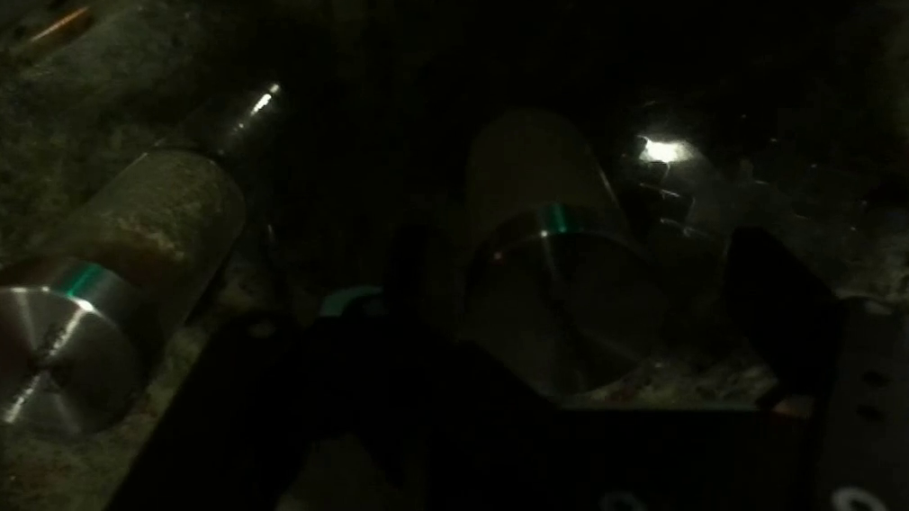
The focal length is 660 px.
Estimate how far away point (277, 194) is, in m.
0.23
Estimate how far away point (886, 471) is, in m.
0.07
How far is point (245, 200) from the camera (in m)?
0.23
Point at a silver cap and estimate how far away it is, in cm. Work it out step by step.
Position in the image: (56, 334)
Opposite edges: (4, 420), (107, 269)
Span in pixels = sqrt((107 - 4)**2 + (420 - 269)**2) = 183 px
Physical span ~ 4.2 cm
Depth = focal length * physical span / span in pixels = 660 * 4.2 / 183 = 15.1 cm
